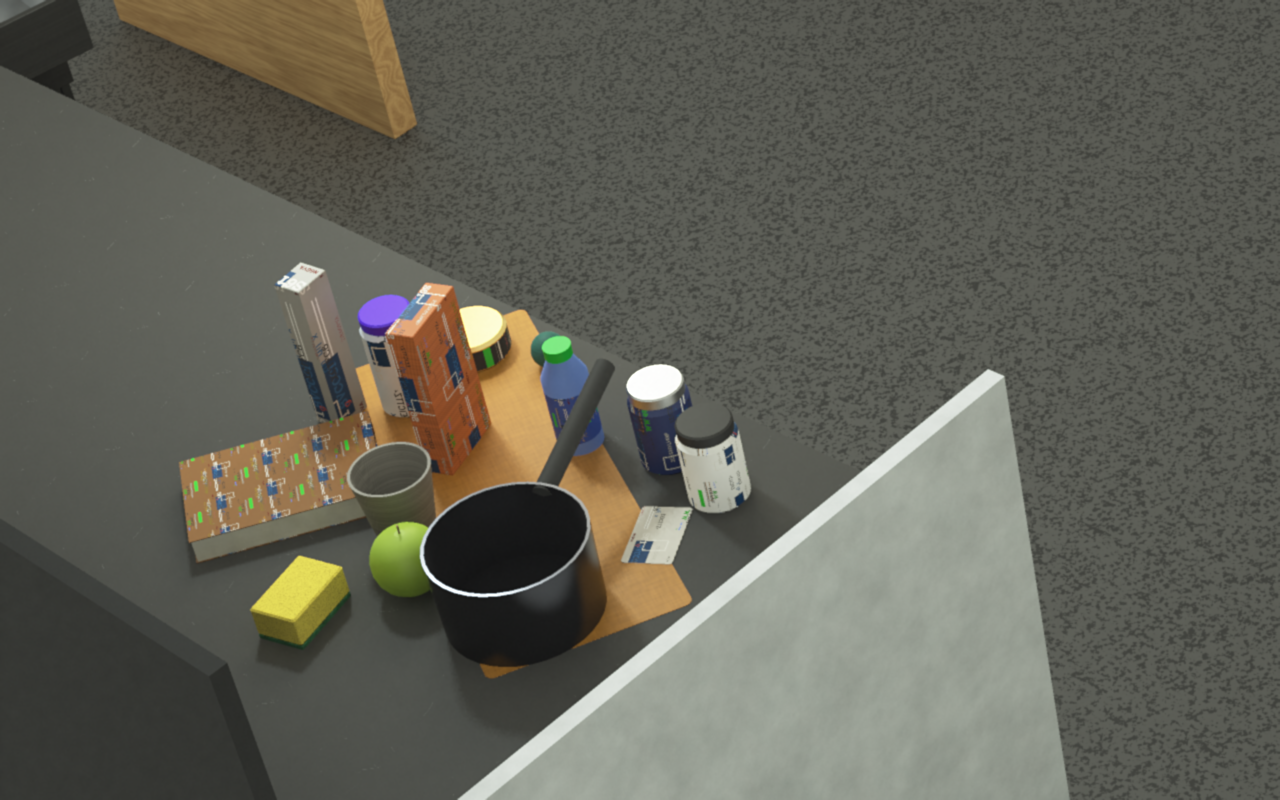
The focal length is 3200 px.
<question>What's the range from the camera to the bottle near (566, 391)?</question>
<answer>3.31 meters</answer>
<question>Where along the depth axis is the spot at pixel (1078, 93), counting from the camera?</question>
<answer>4.87 meters</answer>
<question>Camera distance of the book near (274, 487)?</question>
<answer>3.37 meters</answer>
